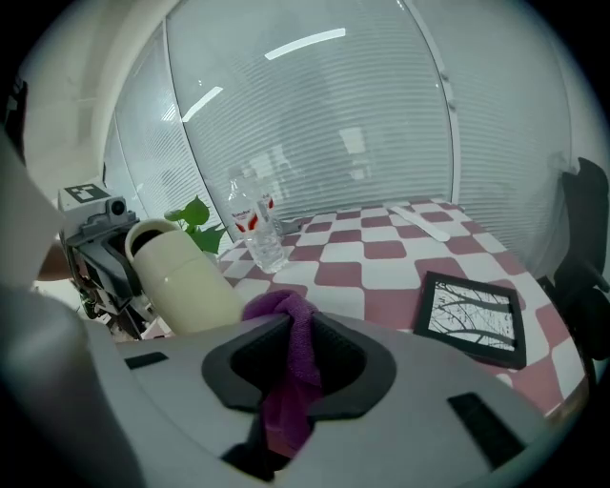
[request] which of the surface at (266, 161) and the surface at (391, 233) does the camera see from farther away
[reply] surface at (266, 161)
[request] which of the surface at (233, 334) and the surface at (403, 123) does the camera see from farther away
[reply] surface at (403, 123)
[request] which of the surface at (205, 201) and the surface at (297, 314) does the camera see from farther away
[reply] surface at (205, 201)
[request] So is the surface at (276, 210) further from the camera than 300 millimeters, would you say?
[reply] yep
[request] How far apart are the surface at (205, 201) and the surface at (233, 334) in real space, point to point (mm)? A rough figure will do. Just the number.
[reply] 879
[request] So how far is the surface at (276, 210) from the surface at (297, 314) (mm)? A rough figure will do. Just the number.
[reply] 588
